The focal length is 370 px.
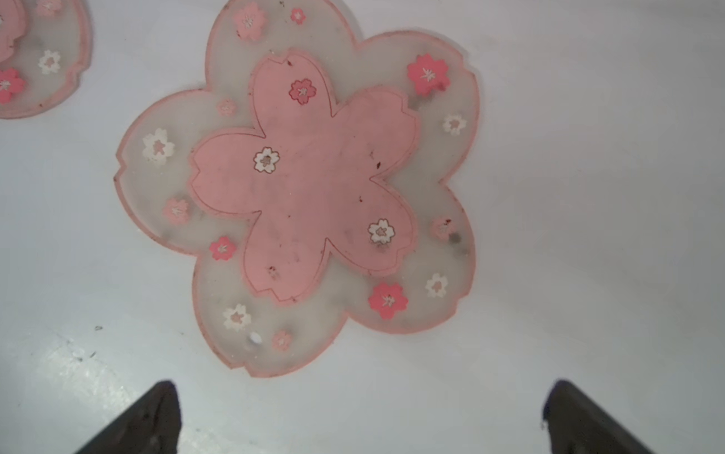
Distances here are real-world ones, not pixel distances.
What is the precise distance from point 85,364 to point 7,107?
10.8 centimetres

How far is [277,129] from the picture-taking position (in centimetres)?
15.7

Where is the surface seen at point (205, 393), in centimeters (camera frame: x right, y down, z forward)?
(-6.6, 6.4, 16.3)

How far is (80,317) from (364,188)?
13.1 centimetres

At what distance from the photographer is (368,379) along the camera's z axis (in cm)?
16.5

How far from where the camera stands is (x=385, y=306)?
0.163 m

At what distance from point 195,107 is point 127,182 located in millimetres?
42

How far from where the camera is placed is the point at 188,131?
0.157 metres

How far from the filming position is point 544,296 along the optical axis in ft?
0.536

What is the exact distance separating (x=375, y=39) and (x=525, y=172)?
0.084 meters

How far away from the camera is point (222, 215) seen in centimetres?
15.9

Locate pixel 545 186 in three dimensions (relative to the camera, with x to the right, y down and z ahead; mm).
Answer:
(79, -17, 160)

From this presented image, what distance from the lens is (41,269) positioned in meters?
0.159

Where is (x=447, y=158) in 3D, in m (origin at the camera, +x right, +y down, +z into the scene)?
(0.036, -0.028, 0.159)

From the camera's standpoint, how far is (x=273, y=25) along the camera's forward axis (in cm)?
15.4

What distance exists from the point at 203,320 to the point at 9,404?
0.087 meters

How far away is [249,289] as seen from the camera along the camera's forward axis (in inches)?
6.36
